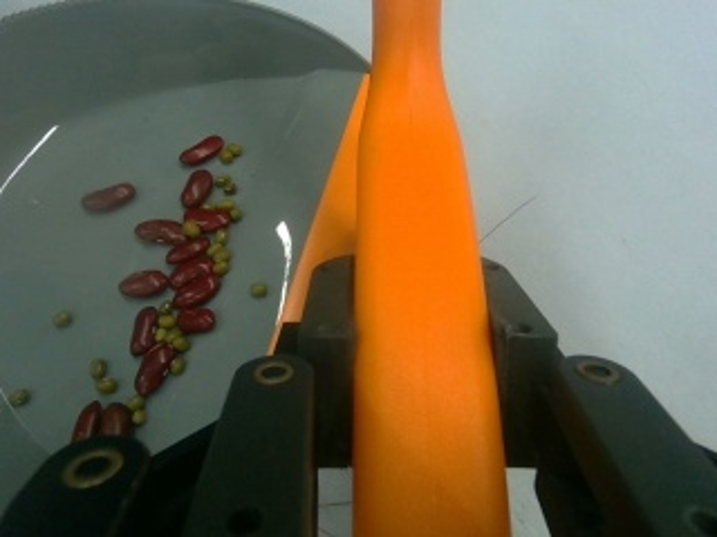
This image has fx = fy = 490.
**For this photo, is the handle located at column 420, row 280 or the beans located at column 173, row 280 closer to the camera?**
handle

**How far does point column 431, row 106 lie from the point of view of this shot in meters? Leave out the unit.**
0.107

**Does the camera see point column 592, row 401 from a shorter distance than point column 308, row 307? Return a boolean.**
True

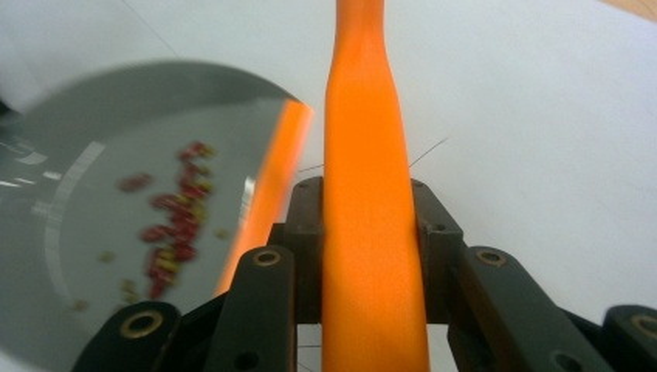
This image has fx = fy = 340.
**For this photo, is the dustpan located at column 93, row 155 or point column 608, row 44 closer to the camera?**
dustpan located at column 93, row 155

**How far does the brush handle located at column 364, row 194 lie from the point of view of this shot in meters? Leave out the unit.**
0.086

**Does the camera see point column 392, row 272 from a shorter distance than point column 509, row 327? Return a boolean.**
False

